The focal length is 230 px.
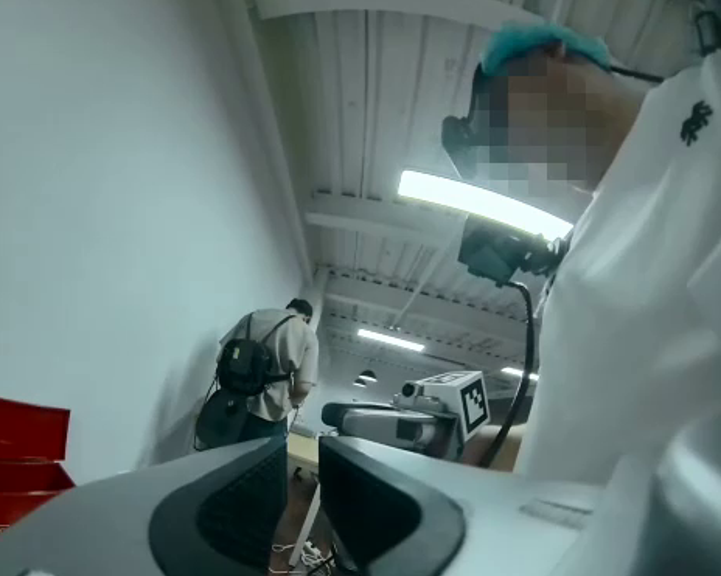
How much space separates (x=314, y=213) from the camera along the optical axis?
6.308 feet

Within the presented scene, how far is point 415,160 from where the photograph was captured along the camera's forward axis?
5.309ft

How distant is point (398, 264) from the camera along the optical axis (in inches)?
105.69

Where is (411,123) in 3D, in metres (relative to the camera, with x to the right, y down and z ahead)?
(0.343, -1.038, 1.388)

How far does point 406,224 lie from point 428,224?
17.7 centimetres

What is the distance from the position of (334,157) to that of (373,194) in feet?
1.443

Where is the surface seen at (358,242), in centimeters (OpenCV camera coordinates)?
(-1.9, -47.6, 250.8)

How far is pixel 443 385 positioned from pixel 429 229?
1.799 metres

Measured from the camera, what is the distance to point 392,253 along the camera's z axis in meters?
2.542

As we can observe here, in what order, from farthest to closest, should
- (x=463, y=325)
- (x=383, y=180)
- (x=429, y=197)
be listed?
(x=463, y=325)
(x=383, y=180)
(x=429, y=197)

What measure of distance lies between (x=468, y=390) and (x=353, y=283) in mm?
2941

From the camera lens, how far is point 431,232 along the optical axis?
1.871 meters

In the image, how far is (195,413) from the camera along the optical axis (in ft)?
3.110

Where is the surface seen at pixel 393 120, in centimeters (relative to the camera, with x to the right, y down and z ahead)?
(24.1, -106.4, 139.3)

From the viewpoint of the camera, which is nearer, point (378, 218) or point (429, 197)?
point (429, 197)

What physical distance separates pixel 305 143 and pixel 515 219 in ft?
4.780

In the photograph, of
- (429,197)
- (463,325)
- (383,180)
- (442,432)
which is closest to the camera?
(442,432)

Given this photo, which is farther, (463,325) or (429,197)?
(463,325)

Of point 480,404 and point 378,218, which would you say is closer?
point 480,404

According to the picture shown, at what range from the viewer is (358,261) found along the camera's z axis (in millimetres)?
2818

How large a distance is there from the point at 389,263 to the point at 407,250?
1.068 feet

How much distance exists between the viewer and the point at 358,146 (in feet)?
5.259

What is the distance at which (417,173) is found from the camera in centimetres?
113.0
